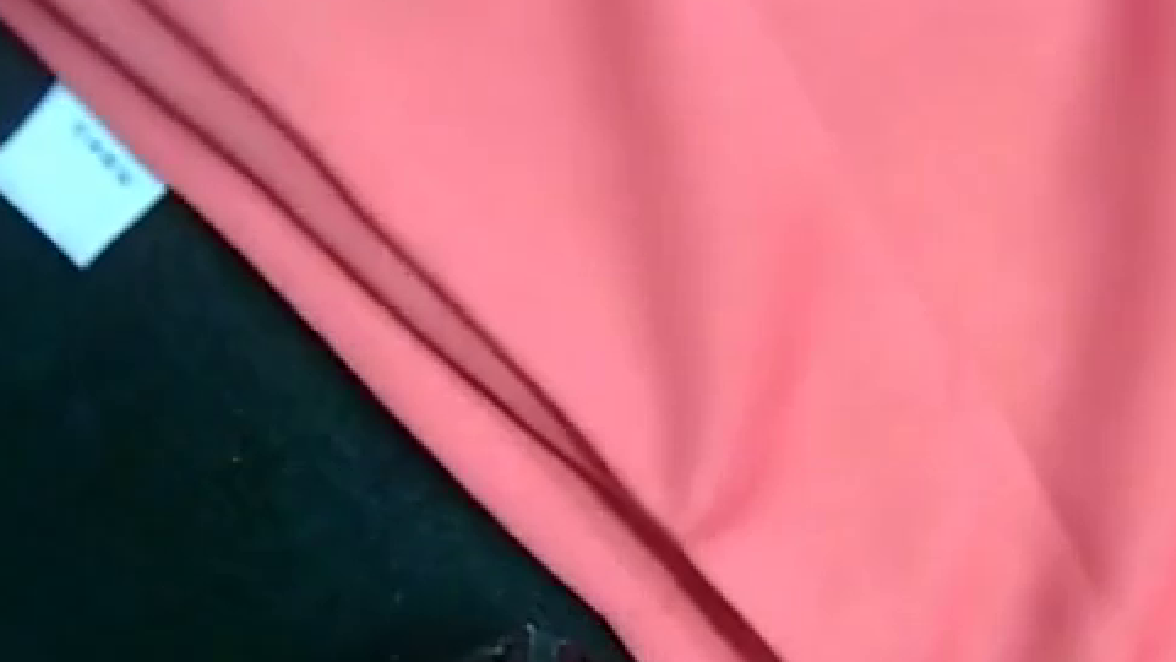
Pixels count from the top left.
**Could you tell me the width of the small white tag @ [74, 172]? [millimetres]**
18 mm

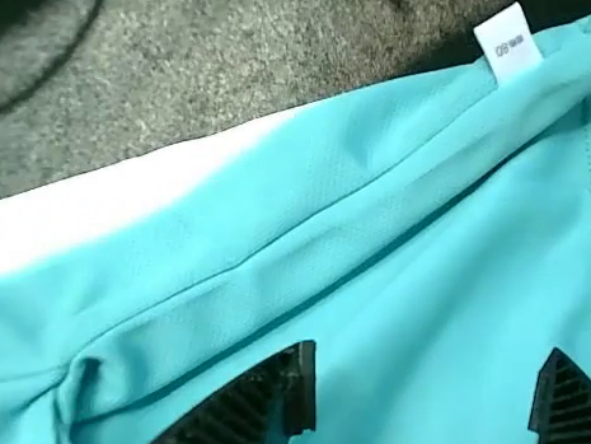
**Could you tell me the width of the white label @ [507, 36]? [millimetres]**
13 mm

